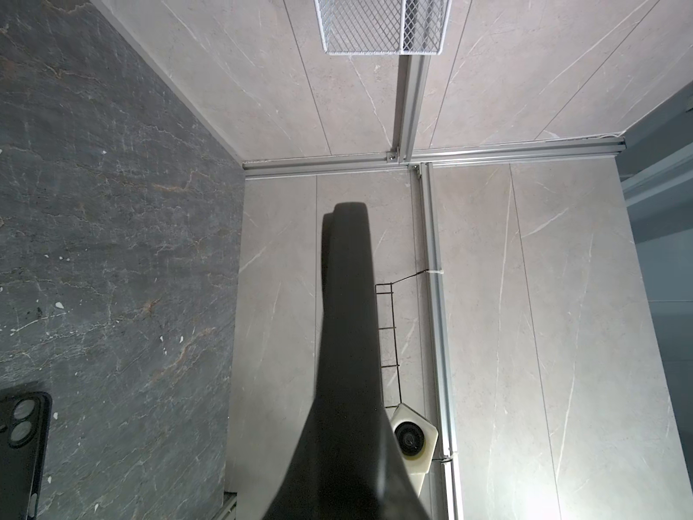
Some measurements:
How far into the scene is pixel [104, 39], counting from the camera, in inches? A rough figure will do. 14 inches.
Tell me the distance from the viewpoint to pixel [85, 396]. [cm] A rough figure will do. 34 centimeters.
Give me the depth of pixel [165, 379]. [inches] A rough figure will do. 18 inches.
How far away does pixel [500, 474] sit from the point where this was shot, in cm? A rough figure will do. 63 centimeters.
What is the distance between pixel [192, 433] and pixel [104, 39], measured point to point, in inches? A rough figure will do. 23 inches.
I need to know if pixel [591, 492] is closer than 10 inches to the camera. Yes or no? No.
